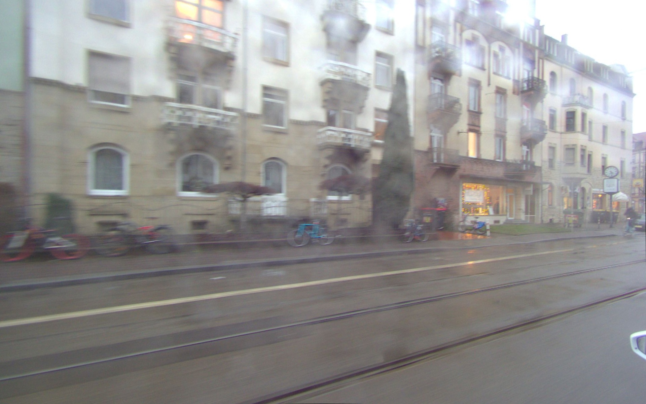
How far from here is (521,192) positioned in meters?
29.4

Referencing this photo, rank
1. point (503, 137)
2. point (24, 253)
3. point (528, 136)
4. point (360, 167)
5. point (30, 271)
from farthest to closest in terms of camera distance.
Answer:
point (528, 136) → point (503, 137) → point (360, 167) → point (24, 253) → point (30, 271)

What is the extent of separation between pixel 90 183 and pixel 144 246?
6907mm

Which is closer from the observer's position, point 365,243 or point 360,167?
point 365,243

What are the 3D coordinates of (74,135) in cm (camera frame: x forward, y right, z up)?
(1324, -1002, 264)

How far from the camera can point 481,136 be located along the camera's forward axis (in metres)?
26.4

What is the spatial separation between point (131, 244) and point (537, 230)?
21113 mm

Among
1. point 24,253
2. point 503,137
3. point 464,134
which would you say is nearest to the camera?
point 24,253

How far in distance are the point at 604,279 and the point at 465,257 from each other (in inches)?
131

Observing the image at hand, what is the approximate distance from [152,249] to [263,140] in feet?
30.8

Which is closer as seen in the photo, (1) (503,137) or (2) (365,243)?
(2) (365,243)

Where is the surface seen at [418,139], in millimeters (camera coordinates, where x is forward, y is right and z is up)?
(22933, 6447, 4323)

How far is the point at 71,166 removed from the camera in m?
13.2

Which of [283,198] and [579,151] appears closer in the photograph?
[283,198]

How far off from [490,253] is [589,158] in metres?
35.4

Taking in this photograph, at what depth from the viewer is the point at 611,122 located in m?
39.1

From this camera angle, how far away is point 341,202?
1926 cm

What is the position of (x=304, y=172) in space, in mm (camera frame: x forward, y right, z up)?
(18391, -1140, 1700)

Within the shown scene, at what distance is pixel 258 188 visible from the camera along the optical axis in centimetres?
1257

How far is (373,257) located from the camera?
32.1 ft

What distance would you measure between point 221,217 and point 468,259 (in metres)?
11.1

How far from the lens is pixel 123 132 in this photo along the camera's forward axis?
46.2 ft

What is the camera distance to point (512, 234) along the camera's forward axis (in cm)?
1765
